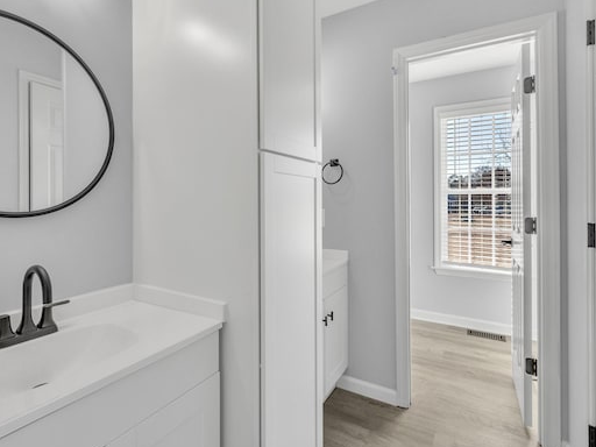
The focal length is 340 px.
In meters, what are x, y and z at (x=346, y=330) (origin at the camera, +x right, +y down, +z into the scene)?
(0.32, 0.73, 2.37)

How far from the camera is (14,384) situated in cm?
94

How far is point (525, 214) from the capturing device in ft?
6.79

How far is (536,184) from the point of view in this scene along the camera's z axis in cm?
193

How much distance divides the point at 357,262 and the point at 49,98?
1.92 metres

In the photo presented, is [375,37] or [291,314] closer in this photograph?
[291,314]

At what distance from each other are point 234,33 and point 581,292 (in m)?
1.83

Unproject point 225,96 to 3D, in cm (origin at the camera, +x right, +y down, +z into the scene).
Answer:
(-26, -45, 116)

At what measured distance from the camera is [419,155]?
156 inches

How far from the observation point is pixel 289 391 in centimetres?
132

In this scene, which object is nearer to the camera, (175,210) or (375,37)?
(175,210)

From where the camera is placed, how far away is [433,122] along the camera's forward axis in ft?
12.7

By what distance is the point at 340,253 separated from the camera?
2400mm

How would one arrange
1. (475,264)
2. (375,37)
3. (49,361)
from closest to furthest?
1. (49,361)
2. (375,37)
3. (475,264)

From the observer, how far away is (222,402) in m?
1.21

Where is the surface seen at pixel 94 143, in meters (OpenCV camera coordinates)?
(-0.83, -0.32, 1.30)

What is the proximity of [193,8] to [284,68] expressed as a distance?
408 millimetres

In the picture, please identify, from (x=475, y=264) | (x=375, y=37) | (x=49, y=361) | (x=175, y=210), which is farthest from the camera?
(x=475, y=264)

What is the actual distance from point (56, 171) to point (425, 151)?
144 inches

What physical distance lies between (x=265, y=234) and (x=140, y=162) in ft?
2.34

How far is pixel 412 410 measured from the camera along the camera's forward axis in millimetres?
2194

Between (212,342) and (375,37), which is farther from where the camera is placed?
(375,37)

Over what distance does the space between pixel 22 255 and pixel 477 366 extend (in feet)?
10.1
